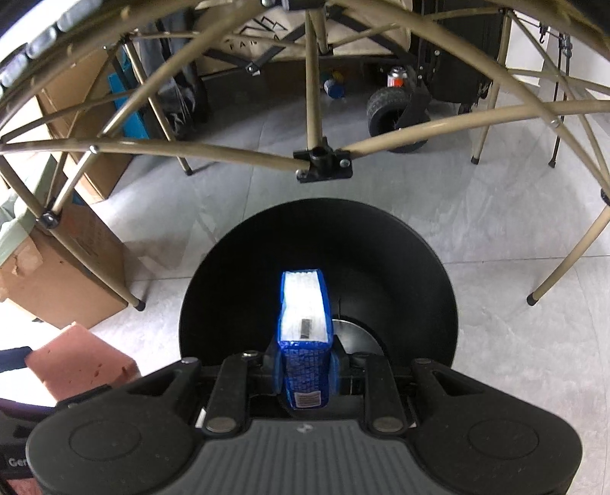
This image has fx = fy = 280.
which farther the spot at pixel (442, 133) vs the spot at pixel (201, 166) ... the spot at pixel (201, 166)
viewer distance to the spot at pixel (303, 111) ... 33.7 inches
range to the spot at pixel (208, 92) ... 41.5 inches
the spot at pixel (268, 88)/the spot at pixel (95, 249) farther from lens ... the spot at pixel (268, 88)
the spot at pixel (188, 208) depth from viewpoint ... 26.9 inches
